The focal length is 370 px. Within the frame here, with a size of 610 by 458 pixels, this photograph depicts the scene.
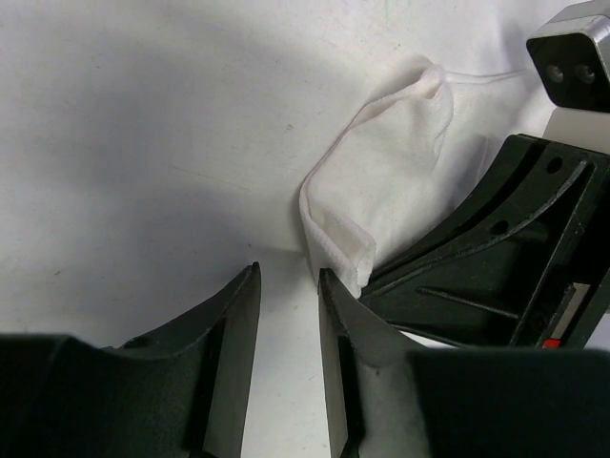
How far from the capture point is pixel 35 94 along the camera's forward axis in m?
0.09

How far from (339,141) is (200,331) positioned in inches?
3.93

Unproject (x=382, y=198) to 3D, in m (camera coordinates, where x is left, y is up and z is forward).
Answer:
(-0.038, 0.015, 0.177)

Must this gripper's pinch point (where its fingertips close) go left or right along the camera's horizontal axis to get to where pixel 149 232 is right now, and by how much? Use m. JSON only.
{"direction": "left", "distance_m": 0.045}

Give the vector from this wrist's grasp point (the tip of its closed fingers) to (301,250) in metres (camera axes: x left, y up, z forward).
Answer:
(-0.005, 0.009, 0.018)

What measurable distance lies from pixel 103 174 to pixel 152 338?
57 millimetres

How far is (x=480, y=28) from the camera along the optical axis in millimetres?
183

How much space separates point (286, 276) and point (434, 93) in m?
0.10

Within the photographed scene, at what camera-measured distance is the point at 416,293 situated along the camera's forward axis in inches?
7.14

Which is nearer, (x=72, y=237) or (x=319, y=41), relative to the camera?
(x=72, y=237)

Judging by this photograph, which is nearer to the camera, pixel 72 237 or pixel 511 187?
pixel 72 237

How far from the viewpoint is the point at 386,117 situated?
6.13 inches

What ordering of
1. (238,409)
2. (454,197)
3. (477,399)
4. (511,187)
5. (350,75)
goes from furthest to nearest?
1. (454,197)
2. (511,187)
3. (350,75)
4. (238,409)
5. (477,399)

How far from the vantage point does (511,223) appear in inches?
6.32

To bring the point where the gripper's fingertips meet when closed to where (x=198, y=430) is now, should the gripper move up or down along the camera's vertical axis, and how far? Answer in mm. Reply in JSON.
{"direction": "down", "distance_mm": 19}

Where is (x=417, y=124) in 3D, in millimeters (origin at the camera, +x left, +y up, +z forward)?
(-49, 46, 160)

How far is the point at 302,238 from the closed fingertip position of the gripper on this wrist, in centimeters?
2.2

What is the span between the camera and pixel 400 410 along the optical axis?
0.117ft

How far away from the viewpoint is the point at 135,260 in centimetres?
12.4

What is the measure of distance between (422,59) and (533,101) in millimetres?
119

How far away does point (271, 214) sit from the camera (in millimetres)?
150

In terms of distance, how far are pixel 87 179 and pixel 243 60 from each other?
61 millimetres

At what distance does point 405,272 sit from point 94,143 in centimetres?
13.8

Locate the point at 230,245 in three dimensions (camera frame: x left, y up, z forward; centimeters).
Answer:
(2.8, -0.5, 14.4)

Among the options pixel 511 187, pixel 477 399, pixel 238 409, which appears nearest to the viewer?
pixel 477 399

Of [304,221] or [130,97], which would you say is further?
[304,221]

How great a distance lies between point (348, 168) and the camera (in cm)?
15.9
